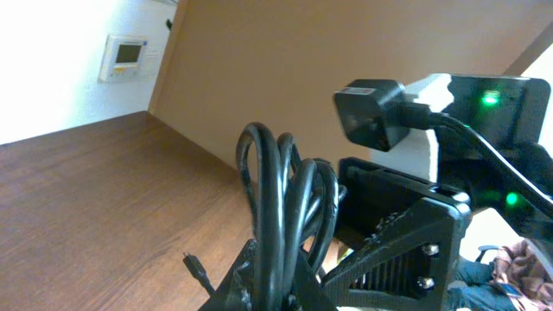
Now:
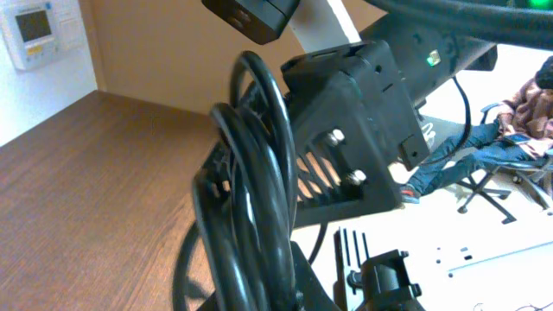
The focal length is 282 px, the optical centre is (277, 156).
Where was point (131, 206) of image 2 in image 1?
[136, 222]
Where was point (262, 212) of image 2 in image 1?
moved
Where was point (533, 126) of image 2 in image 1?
[527, 283]
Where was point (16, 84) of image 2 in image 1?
[93, 89]
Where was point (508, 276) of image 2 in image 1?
out of view
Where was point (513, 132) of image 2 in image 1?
[506, 282]
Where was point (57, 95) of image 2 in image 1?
[116, 106]
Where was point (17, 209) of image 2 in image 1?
[47, 189]
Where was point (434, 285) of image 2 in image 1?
out of view
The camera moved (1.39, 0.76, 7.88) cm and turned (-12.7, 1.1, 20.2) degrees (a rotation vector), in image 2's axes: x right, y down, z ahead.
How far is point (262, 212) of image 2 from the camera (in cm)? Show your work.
Match in image 1: it moved, so can't triangulate
Depth by eye ≈ 7.6 cm
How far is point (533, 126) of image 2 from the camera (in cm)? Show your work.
Match in image 1: (527, 283)
Lens distortion: small
Corrected for the turn = (527, 283) rotated by (12.7, -1.1, -20.2) degrees = (525, 128)
Shift in x = 525 − 533 = -8 px, too small to triangulate
Depth by eye ≈ 178.1 cm
